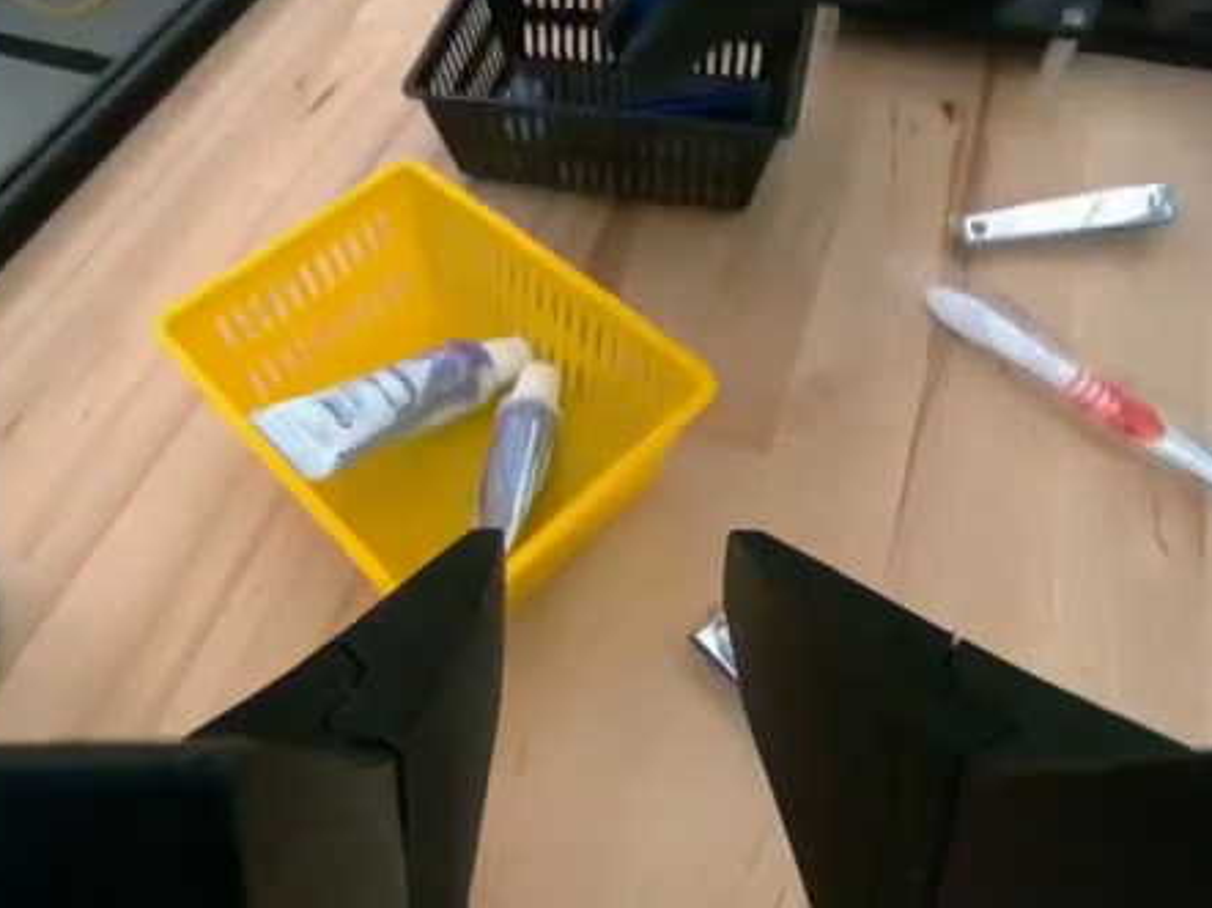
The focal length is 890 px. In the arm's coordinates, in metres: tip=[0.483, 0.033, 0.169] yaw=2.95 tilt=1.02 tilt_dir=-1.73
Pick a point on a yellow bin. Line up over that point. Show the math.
Yellow bin: pixel (341, 305)
Spot straight below the gripper: (613, 876)
Error right in the image ≈ -0.093 m
Error up in the image ≈ 0.188 m
Image right, in the arm's axes = (cos(yaw), sin(yaw)) = (cos(2.95), sin(2.95)) = (-0.982, 0.190)
Image up, in the arm's axes = (-sin(yaw), cos(yaw)) = (-0.190, -0.982)
Move = error right · image right + error up · image up = -0.093 · (-0.982, 0.190) + 0.188 · (-0.190, -0.982) = (0.056, -0.202) m
Goal = tip + move = (0.483, 0.033) + (0.056, -0.202) = (0.539, -0.169) m
Distance to move = √(0.056² + (-0.202)²) = 0.210 m
Lined up before the move (within 0.02 m)? 0.210 ≥ 0.02, so no
